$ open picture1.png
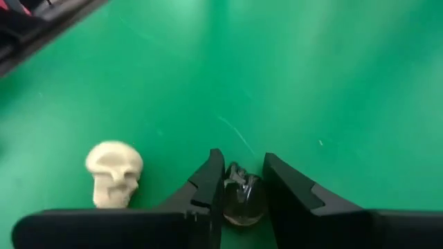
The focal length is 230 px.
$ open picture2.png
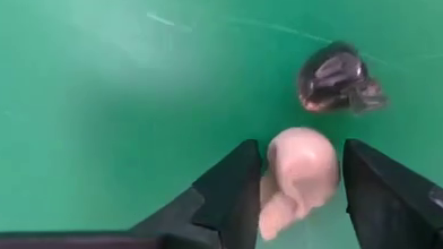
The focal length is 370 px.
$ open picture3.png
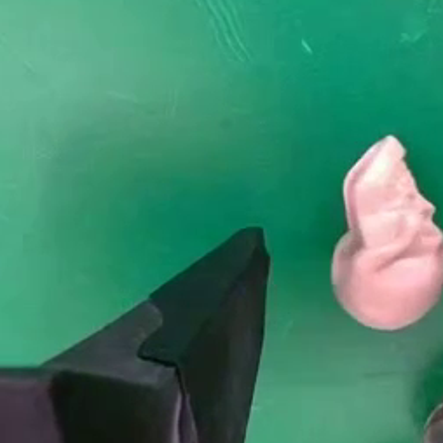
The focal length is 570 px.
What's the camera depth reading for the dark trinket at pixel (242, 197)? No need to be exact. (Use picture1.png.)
I'd say 87 mm.
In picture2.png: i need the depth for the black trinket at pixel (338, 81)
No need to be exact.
Somewhere near 101 mm.
